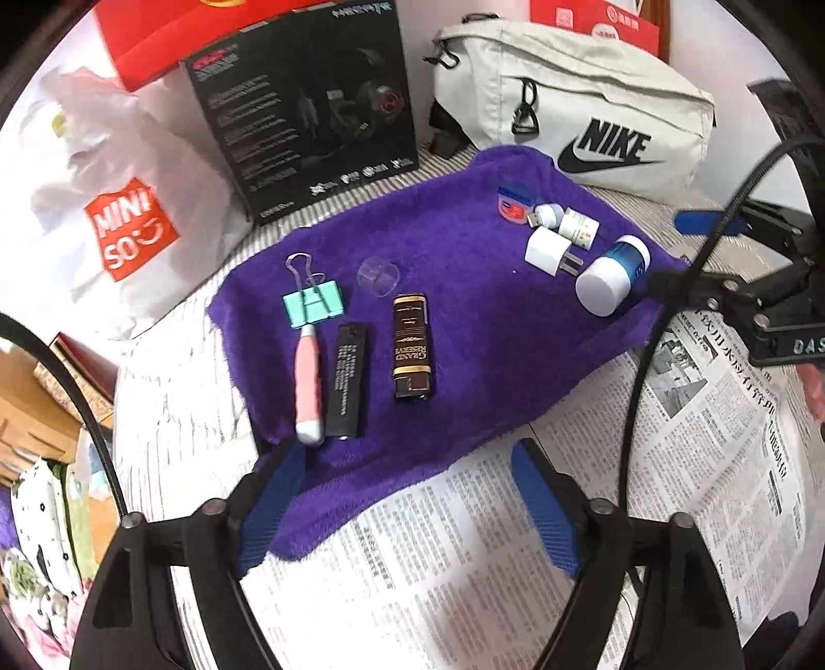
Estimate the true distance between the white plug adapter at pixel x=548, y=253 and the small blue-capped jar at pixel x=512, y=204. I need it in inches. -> The distance is about 2.8 inches.
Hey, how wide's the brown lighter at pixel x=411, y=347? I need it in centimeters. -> That'd be about 2.4 centimeters.
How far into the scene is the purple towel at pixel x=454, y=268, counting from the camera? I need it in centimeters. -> It's about 24.4 centimeters away.
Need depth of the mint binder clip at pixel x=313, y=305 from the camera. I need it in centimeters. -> 22.9 centimeters.
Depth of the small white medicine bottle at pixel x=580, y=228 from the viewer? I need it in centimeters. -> Depth: 22.1 centimeters.
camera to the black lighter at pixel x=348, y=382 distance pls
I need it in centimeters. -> I'd say 19.5 centimeters.
